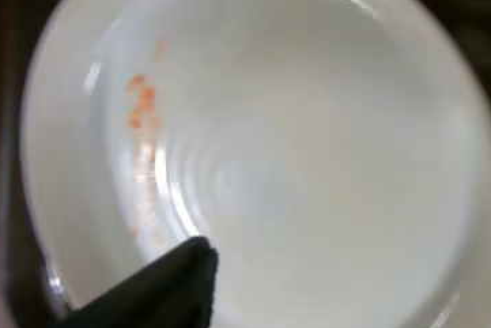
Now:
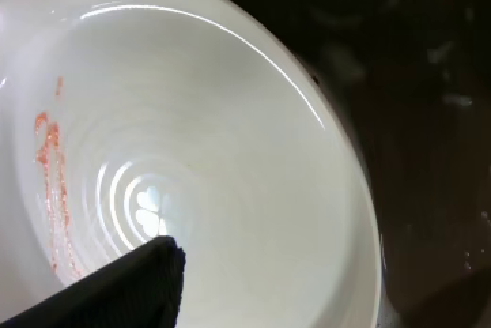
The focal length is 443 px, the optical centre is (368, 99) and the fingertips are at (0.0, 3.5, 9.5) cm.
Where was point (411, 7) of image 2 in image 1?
out of view
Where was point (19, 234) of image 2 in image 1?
[102, 196]
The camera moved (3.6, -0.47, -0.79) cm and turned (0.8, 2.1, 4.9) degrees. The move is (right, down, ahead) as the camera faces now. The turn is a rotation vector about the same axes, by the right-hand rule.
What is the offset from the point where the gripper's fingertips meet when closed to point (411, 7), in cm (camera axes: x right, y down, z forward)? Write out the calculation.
Same point in image 1: out of view, so can't triangulate
Depth by eye ≈ 13.8 cm
Right of the camera = (x − centre x) × depth ÷ focal length = (411 − 368) × 13.8 ÷ 443 = 1.3 cm
Down from the camera = (y − centre y) × depth ÷ focal length = (7 − 99) × 13.8 ÷ 443 = -2.9 cm
Offset = (right, down, depth) − fingertips = (1.3, -2.9, 13.8) − (0.0, 3.5, 9.5) = (1.3, -6.4, 4.3) cm
Would the fingertips close on that exact spot? no
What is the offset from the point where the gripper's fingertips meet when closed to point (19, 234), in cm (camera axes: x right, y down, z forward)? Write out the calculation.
Same point in image 1: (102, 196)
Lens distortion: small
Corrected for the turn = (102, 196) rotated by (-0.8, -2.1, -4.9) degrees = (88, 228)
Disparity in x = 88 − 19 = 69 px
Pixels from centre = 88 − 368 = -280 px
Depth = (focal length × move right − pixels from centre × move ahead) ÷ disparity = (443 × 3.6 − (-280) × (-0.79)) ÷ 69 = (1594.8 − 221.2) ÷ 69 = 1373.6 ÷ 69 = 19.9 cm
Right of the camera ≈ -15.9 cm
Down from the camera ≈ 6.2 cm
Offset = (right, down, depth) − fingertips = (-15.9, 6.2, 19.9) − (0.0, 3.5, 9.5) = (-15.9, 2.7, 10.4) cm
Would the fingertips close on that exact spot? no
